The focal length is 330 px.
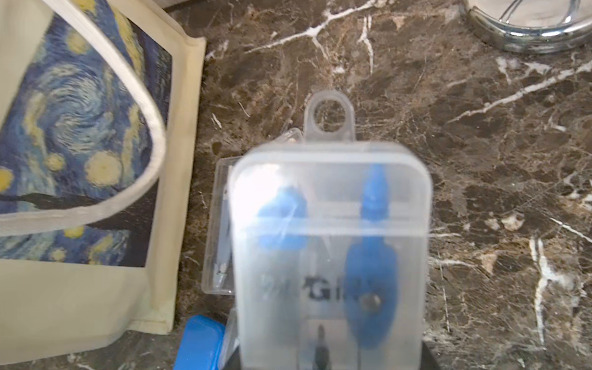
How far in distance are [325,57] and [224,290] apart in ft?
0.861

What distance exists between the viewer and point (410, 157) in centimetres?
6.3

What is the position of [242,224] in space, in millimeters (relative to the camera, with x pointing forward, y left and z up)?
(71, 11, -8)

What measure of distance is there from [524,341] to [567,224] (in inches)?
3.47

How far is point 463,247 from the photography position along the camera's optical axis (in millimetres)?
264

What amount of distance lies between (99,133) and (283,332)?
296 mm

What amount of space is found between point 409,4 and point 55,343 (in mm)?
436

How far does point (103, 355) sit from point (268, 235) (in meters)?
0.455

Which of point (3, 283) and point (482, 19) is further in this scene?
point (482, 19)

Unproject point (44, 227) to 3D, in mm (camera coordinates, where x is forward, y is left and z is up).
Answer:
(228, 158, -25)

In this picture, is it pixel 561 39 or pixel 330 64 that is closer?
pixel 561 39

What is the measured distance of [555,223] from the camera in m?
0.236

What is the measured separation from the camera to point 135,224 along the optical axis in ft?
1.106

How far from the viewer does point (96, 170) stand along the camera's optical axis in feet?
1.008

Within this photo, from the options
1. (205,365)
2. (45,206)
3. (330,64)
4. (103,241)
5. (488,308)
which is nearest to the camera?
(488,308)

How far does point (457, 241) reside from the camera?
0.874 feet

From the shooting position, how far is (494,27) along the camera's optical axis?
276mm

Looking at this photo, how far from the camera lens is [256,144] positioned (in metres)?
0.393

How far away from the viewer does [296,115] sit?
375 millimetres

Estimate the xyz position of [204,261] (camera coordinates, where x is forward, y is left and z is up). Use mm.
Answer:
(368, 96, -76)

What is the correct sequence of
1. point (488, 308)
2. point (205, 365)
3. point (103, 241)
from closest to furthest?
point (488, 308) < point (103, 241) < point (205, 365)

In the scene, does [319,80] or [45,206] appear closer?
[45,206]

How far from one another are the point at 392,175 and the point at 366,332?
1.27 inches
